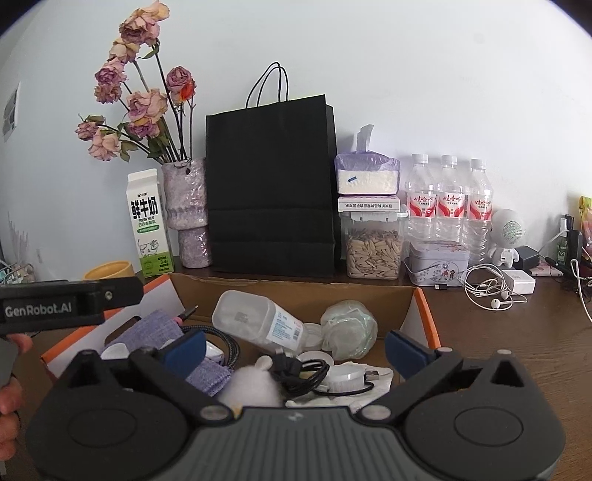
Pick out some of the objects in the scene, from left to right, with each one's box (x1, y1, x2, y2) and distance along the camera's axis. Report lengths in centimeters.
cardboard box: [42, 273, 440, 377], 28.9 cm
purple cloth: [105, 310, 232, 396], 23.1 cm
milk carton: [127, 169, 174, 277], 51.0 cm
black coiled cable: [181, 324, 240, 369], 23.3 cm
black paper bag: [206, 95, 340, 276], 48.3 cm
clear plastic container: [212, 290, 307, 355], 23.4 cm
black coiled cable: [270, 354, 330, 398], 21.2 cm
clear plastic container: [303, 323, 323, 352], 29.6 cm
clear plastic container: [322, 363, 366, 393], 19.4 cm
clear plastic container: [340, 208, 408, 280], 45.8 cm
clear plastic bottle: [405, 154, 437, 240], 48.0 cm
clear plastic bottle: [435, 155, 465, 242], 45.8 cm
clear plastic bottle: [461, 159, 493, 265], 43.9 cm
white earphones: [491, 290, 527, 310], 33.8 cm

